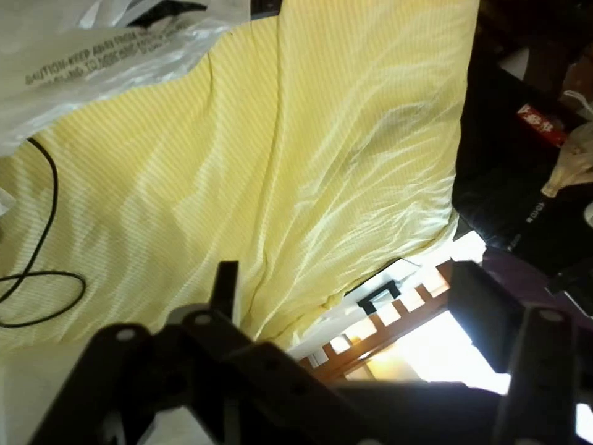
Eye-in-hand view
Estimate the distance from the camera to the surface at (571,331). ~12.0 cm
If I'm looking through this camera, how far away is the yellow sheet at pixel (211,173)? ~64.1 cm
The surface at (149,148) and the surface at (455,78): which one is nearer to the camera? The surface at (149,148)
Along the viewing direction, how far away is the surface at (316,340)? ~149.5 cm
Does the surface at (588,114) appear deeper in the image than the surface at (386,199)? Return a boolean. True
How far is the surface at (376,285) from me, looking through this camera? ~129.6 cm
